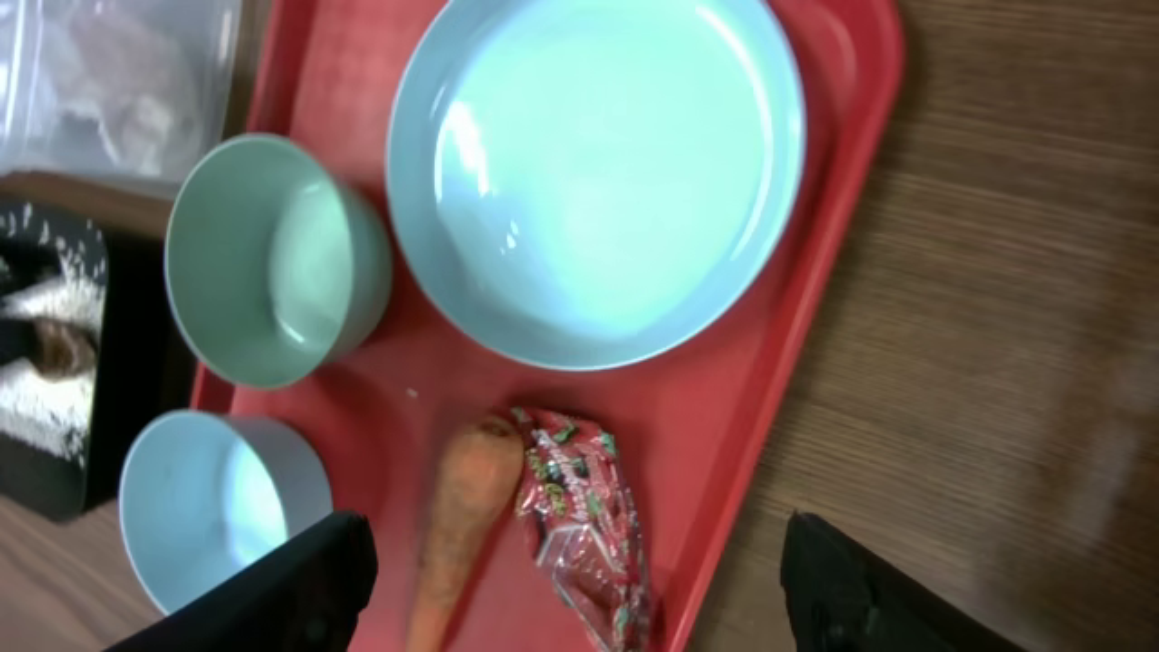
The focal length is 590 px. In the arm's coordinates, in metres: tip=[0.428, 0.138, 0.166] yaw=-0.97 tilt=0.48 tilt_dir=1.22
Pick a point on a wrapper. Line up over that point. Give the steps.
Wrapper: at (580, 526)
Where the gripper would land: (688, 387)
Error right in the picture: about -0.046 m
Error up in the picture: about -0.064 m
Picture right, in the arm's axes = (cos(yaw), sin(yaw)) = (cos(-0.97), sin(-0.97)) = (0.565, -0.825)
Picture up, in the arm's axes = (-sin(yaw), cos(yaw)) = (0.825, 0.565)
Move = error right * picture right + error up * picture up = -0.046 * (0.565, -0.825) + (-0.064) * (0.825, 0.565) = (-0.079, 0.002) m
New position = tip + move = (0.428, 0.138) + (-0.079, 0.002) = (0.349, 0.140) m
Distance to move = sqrt((-0.079)^2 + 0.002^2) = 0.079 m
Already lined up (within 0.02 m)? 0.079 >= 0.02, so no
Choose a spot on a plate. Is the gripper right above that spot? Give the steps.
Plate: at (600, 165)
Where the gripper would land: (688, 387)
Error right in the picture: about -0.039 m
Error up in the picture: about 0.100 m
Picture right, in the arm's axes = (cos(yaw), sin(yaw)) = (cos(-0.97), sin(-0.97)) = (0.565, -0.825)
Picture up, in the arm's axes = (-sin(yaw), cos(yaw)) = (0.825, 0.565)
Move = error right * picture right + error up * picture up = -0.039 * (0.565, -0.825) + 0.100 * (0.825, 0.565) = (0.060, 0.089) m
New position = tip + move = (0.428, 0.138) + (0.060, 0.089) = (0.488, 0.227) m
Distance to move = sqrt(0.060^2 + 0.089^2) = 0.107 m
Lined up (within 0.02 m)? 0.107 >= 0.02, so no
